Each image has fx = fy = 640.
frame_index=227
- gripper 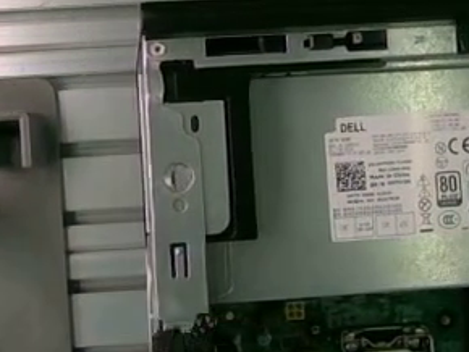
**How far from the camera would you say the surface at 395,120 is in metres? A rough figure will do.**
approximately 0.23 meters

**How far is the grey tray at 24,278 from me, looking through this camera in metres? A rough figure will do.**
approximately 0.36 meters

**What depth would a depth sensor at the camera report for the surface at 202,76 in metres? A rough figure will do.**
approximately 0.21 meters

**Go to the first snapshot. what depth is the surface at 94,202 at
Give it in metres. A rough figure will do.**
approximately 0.37 meters

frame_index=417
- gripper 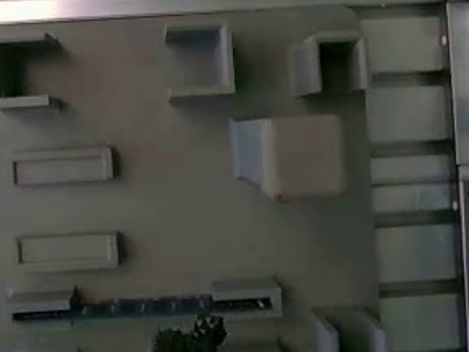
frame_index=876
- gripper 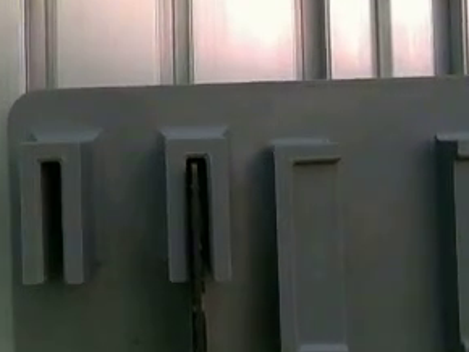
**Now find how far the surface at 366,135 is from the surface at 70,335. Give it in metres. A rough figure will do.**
approximately 0.10 meters

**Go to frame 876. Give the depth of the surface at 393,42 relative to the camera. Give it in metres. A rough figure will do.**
approximately 0.19 meters

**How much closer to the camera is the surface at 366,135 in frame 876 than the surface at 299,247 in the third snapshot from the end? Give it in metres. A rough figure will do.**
0.04 meters

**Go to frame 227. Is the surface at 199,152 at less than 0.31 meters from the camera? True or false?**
true

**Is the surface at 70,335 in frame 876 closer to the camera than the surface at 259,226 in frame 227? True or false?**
true

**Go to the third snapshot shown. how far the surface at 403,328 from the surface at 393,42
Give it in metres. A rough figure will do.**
approximately 0.08 meters

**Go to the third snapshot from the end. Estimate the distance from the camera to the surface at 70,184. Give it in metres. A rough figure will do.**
approximately 0.37 meters

